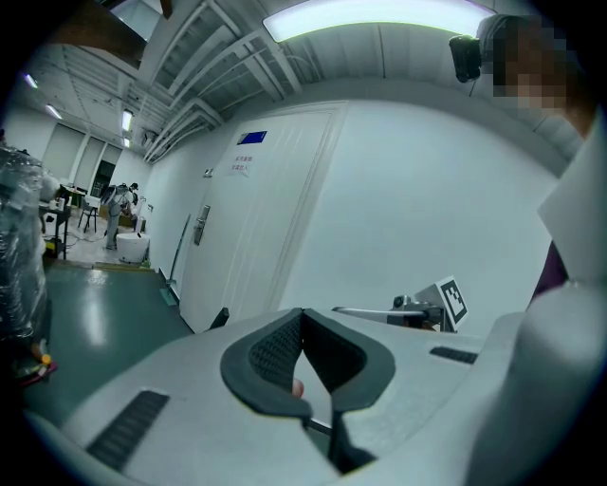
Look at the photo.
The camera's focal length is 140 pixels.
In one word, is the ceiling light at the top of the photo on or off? On
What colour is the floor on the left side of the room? The floor there is dark green.
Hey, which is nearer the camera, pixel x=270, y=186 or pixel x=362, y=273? pixel x=362, y=273
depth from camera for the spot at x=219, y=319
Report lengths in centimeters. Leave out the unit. 40.1
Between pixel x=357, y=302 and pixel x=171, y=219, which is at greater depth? pixel x=171, y=219
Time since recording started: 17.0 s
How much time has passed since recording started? 17.0 s have passed since recording started.
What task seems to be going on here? Someone seems to be handling or testing a gripper fitted with a camera, though no clear task on an object is visible.
